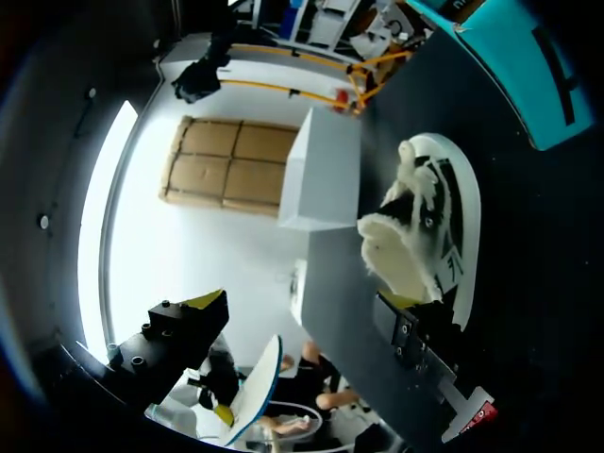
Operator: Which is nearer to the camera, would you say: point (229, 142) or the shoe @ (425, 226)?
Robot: shoe @ (425, 226)
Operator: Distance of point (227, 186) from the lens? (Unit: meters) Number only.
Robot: 1.46
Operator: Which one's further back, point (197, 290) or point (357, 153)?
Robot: point (197, 290)
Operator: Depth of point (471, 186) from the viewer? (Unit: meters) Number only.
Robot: 0.15
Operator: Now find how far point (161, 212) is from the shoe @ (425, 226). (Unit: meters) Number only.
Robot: 1.87
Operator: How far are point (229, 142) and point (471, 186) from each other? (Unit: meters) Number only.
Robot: 1.70
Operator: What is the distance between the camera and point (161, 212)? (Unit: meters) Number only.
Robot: 1.45
